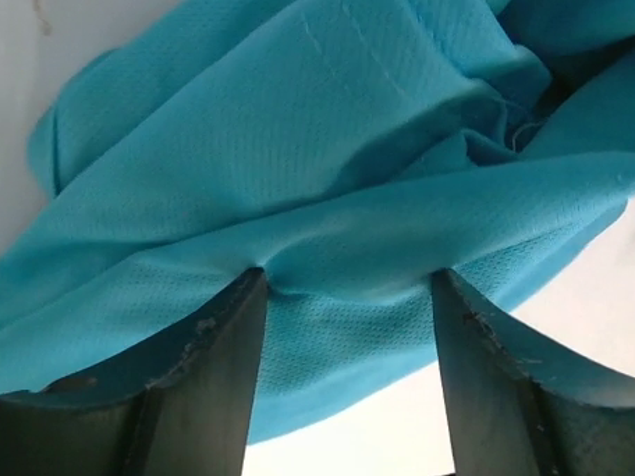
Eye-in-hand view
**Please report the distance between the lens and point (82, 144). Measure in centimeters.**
~13.3 centimeters

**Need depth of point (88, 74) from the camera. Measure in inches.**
~5.0 inches

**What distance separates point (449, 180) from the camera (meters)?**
~0.124 meters

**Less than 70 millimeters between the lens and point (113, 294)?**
no

